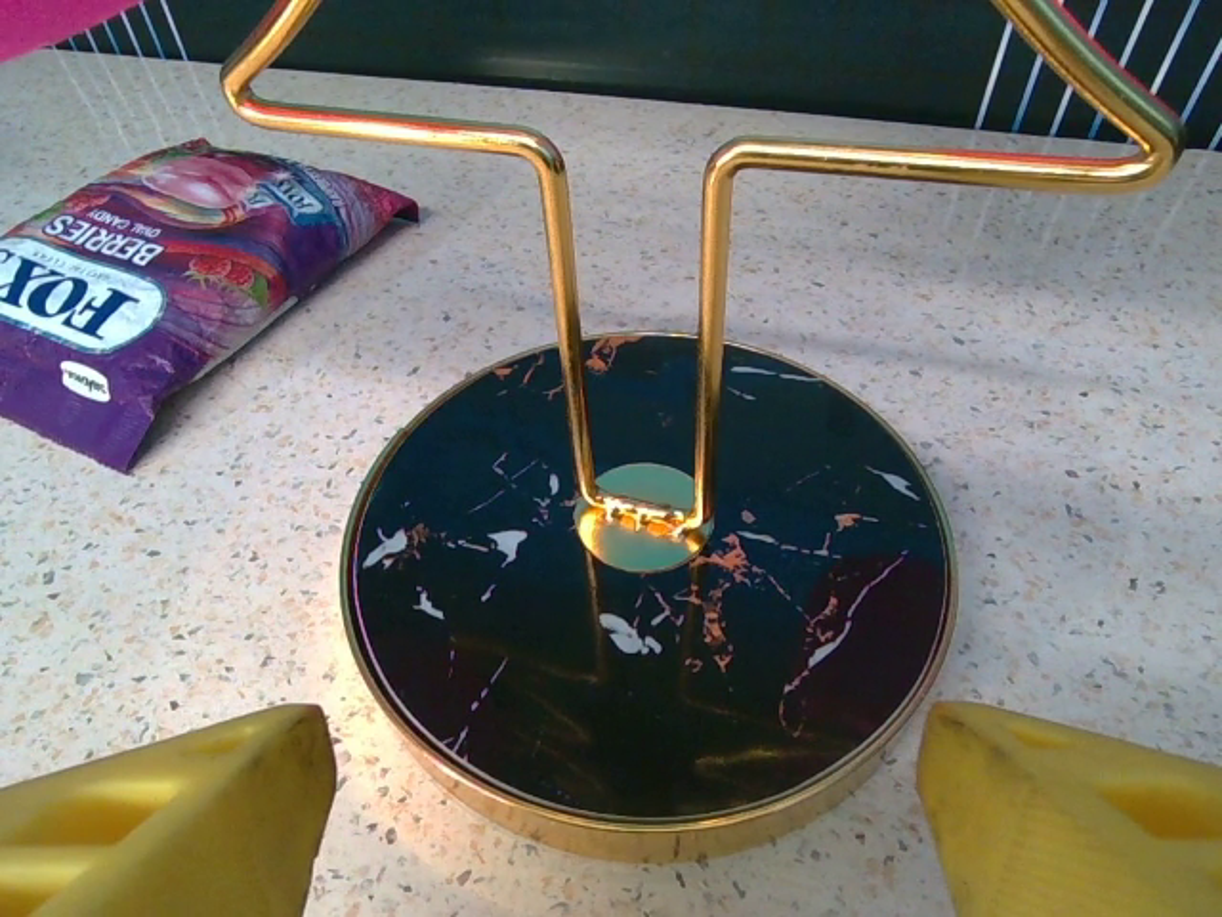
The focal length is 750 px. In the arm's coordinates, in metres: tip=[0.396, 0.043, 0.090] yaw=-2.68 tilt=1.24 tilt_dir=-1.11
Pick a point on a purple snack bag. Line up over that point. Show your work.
Purple snack bag: pixel (146, 277)
Going straight down, the gripper lands at: (629, 914)
Gap right in the image ≈ -0.169 m
Gap up in the image ≈ 0.192 m
Image right, in the arm's axes = (cos(yaw), sin(yaw)) = (cos(-2.68), sin(-2.68)) = (-0.895, -0.445)
Image up, in the arm's axes = (-sin(yaw), cos(yaw)) = (0.445, -0.895)
Move = gap right × image right + gap up × image up = -0.169 × (-0.895, -0.445) + 0.192 × (0.445, -0.895) = (0.237, -0.097) m
New position = tip + move = (0.396, 0.043) + (0.237, -0.097) = (0.633, -0.054) m
Distance to move = √(0.237² + (-0.097)²) = 0.256 m
Lined up already (within 0.02 m)? 0.256 ≥ 0.02, so no
